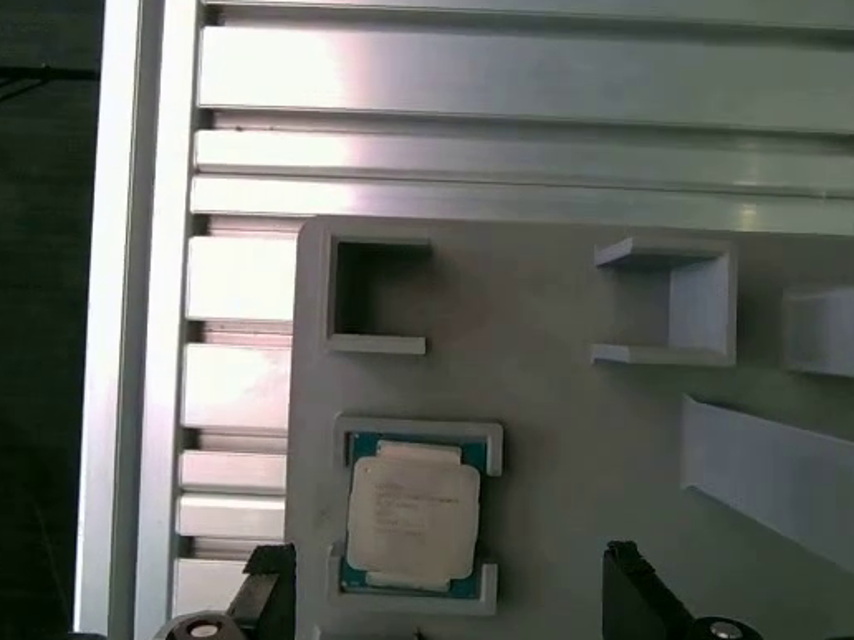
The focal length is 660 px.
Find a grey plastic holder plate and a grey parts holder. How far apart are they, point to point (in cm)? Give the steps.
Grey plastic holder plate: pixel (508, 301), depth ≈ 23.7 cm
Grey parts holder: pixel (689, 268), depth ≈ 21.9 cm
Difference in the image plane ≈ 5.9 cm
Depth difference = 23.7 − 21.9 = 1.8 cm
Distance = √(difference in the image plane² + depth difference²) = √(5.9² + 1.8²) = 6.2 cm
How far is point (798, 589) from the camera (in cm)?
23.4
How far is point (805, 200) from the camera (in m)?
0.24
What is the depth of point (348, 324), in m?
0.22
